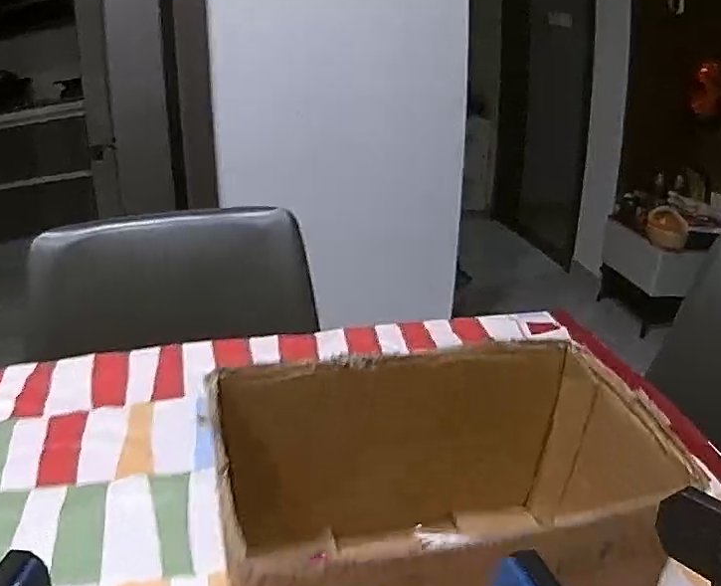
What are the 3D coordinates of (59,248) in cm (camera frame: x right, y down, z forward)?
(-38.4, -6.8, 72.1)

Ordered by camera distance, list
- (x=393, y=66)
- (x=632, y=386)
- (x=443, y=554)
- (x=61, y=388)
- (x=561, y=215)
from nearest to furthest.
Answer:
(x=443, y=554) < (x=61, y=388) < (x=632, y=386) < (x=393, y=66) < (x=561, y=215)

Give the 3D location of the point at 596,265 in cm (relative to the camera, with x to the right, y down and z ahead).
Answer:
(112.7, -16.1, 277.8)

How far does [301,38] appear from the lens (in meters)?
1.282

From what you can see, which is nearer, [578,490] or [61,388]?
[578,490]

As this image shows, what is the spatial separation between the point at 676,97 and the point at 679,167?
1.063 ft

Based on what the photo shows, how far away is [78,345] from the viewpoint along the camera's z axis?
71.7 centimetres

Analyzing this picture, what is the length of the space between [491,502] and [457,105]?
1189 millimetres

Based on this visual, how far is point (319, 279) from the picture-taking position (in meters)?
1.528

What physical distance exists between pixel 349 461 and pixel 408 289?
4.077 ft

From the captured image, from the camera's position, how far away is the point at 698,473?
0.881 feet

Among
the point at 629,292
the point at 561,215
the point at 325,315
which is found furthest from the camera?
the point at 561,215

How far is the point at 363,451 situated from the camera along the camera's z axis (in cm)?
37.6

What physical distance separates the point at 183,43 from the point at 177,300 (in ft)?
2.435

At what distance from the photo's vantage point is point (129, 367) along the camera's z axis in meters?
0.618

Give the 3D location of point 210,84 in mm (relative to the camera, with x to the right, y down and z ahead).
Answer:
(-315, -470, 1272)

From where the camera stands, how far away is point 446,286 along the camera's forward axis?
1633 millimetres

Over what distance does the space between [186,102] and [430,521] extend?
112.4cm

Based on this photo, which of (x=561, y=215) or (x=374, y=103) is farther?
(x=561, y=215)

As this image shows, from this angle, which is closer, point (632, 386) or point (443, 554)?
point (443, 554)

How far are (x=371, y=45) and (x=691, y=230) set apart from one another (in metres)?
1.616

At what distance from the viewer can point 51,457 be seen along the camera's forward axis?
18.70 inches

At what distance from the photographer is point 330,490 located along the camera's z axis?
0.383 m
